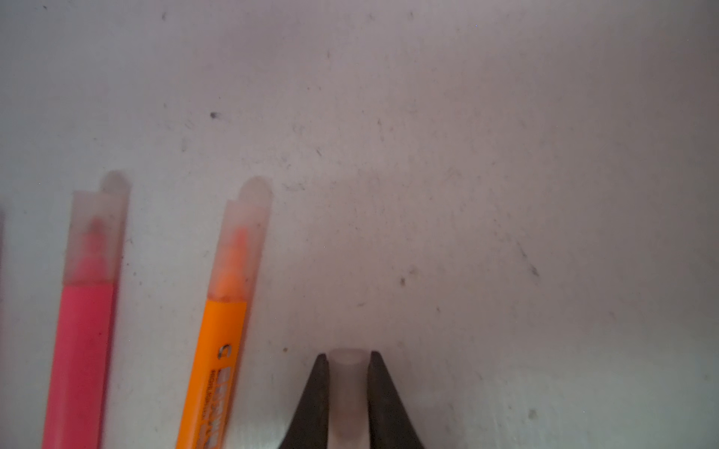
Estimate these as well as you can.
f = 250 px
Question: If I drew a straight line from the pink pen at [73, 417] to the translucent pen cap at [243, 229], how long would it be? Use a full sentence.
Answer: The distance separating the pink pen at [73, 417] and the translucent pen cap at [243, 229] is roughly 93 millimetres.

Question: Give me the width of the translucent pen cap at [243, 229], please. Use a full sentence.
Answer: A grasp on the translucent pen cap at [243, 229] requires a jaw opening of about 18 millimetres.

